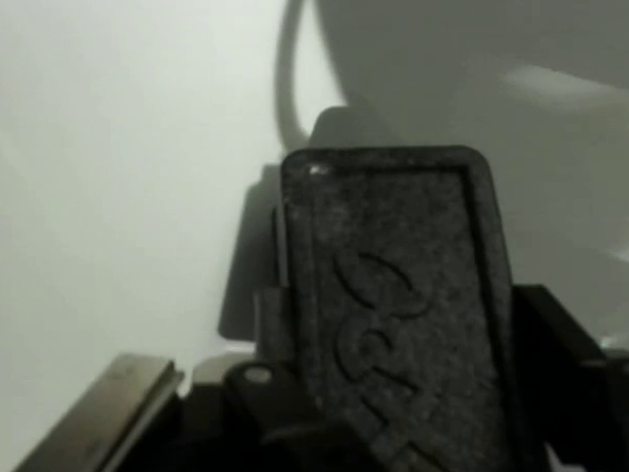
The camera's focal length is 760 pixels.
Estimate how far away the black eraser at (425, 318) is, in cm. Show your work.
Real size ≈ 4.4 cm
Edge pixels: (295, 343), (510, 302)
Size in the image = √((510 - 295)² + (343 - 302)²) = 219 px
Distance from the camera = focal length × real size / size in the image = 760 × 4.4 / 219 = 15.3 cm
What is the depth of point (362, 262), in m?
0.155
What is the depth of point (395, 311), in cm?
15.0
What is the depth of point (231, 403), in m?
0.118
